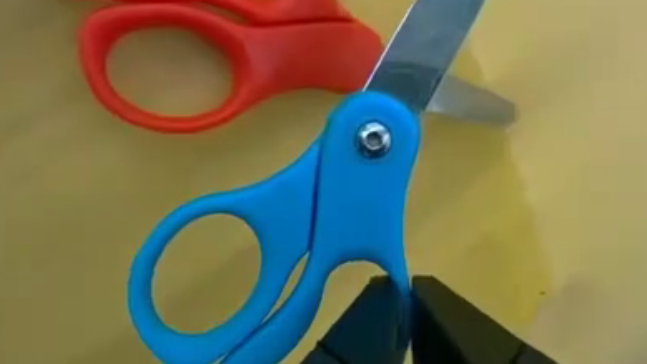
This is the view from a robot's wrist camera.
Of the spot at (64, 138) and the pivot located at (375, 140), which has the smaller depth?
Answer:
The pivot located at (375, 140)
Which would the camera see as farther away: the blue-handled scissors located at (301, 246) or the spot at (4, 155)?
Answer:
The spot at (4, 155)
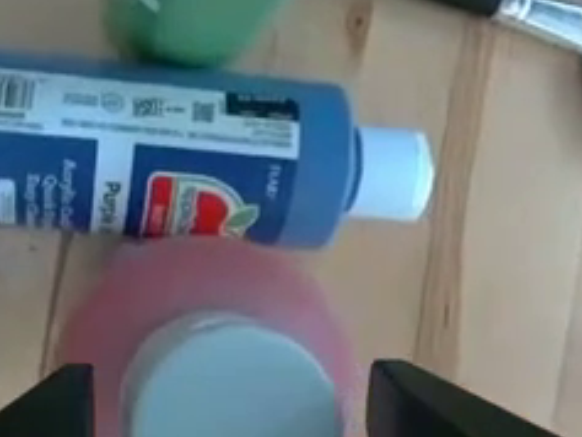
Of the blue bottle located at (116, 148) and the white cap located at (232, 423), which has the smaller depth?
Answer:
The white cap
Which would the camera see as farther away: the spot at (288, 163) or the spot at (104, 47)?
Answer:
The spot at (104, 47)
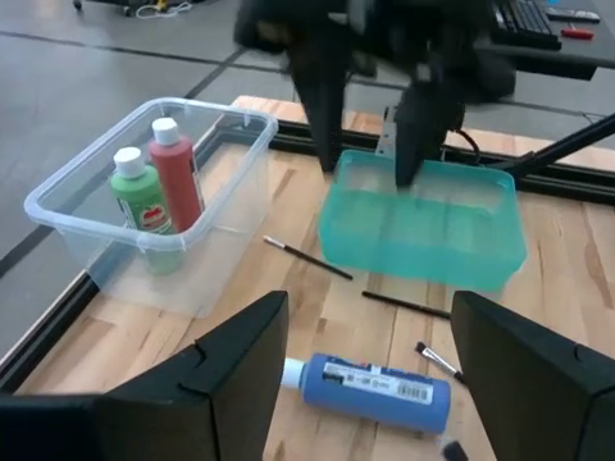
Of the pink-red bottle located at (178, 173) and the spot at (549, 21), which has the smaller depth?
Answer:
The pink-red bottle located at (178, 173)
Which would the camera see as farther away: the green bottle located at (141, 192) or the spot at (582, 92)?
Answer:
The spot at (582, 92)
